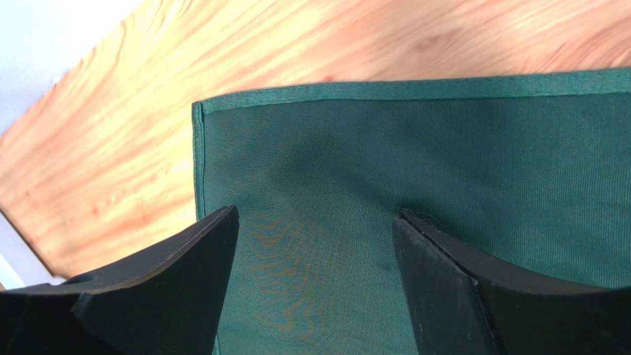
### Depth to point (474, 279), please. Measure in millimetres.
74 mm

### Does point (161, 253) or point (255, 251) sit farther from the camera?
point (255, 251)

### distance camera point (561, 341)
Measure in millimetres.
52 mm

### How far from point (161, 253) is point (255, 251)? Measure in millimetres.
98 mm

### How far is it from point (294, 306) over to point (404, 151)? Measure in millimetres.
102 mm

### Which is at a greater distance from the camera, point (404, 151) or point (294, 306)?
point (294, 306)

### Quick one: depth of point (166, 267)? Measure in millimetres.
85 mm

